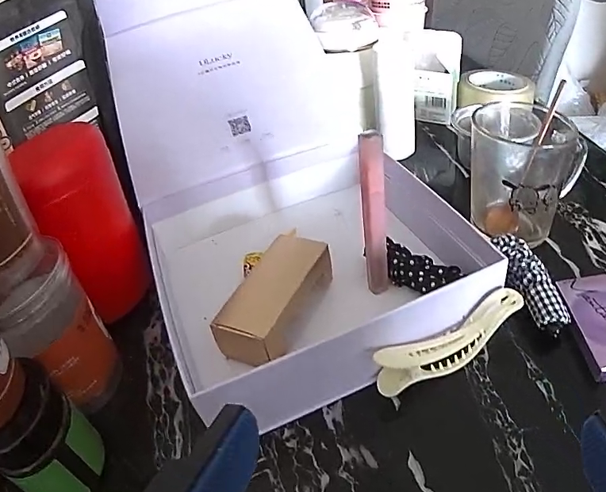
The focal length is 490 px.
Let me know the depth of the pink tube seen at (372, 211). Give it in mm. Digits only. 325
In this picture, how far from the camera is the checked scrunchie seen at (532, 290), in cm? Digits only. 32.0
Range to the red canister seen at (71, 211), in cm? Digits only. 33.0
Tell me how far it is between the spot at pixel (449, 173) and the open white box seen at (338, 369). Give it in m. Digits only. 0.294
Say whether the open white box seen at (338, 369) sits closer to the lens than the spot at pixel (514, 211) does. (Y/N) Y
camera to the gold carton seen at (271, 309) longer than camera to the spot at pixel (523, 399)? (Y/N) Y
